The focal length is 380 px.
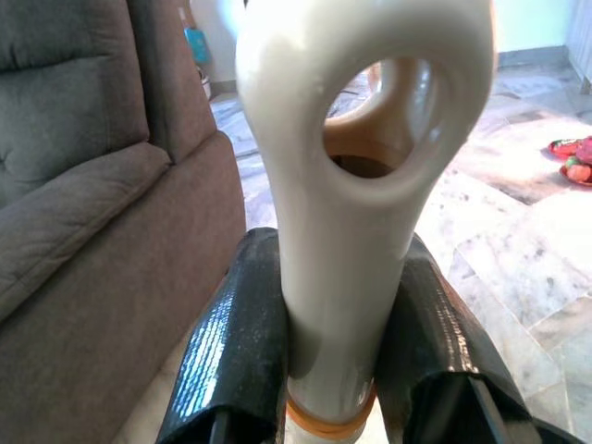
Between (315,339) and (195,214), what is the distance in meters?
0.885

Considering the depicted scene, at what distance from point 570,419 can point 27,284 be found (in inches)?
39.21

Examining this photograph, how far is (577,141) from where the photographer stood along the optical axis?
1405 mm

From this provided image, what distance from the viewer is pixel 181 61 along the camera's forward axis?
0.860m

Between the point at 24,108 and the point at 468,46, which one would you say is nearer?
the point at 468,46

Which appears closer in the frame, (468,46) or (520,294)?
(468,46)

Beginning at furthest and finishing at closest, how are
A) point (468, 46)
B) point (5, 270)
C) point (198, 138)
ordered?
point (198, 138) > point (5, 270) > point (468, 46)

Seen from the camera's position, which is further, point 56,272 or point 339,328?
point 56,272

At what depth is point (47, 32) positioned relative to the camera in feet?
2.559

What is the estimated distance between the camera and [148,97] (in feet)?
2.747

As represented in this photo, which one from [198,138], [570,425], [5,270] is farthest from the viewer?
[198,138]

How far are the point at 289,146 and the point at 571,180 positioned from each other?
1.613 meters

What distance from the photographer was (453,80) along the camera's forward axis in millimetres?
66

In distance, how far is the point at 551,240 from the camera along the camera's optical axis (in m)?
1.143

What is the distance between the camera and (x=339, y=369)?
7.2 centimetres

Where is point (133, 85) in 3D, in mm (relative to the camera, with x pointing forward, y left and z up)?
(802, 354, 284)

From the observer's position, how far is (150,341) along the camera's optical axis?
80.6 cm

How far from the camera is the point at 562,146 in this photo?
1.452 m

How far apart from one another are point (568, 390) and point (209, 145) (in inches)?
38.27

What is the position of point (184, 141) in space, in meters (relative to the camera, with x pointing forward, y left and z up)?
(0.892, 0.272, 0.184)

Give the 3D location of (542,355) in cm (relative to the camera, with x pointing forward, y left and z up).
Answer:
(85.3, -55.1, -31.1)

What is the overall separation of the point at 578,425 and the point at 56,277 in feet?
3.227

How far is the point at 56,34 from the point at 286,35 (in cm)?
94.3
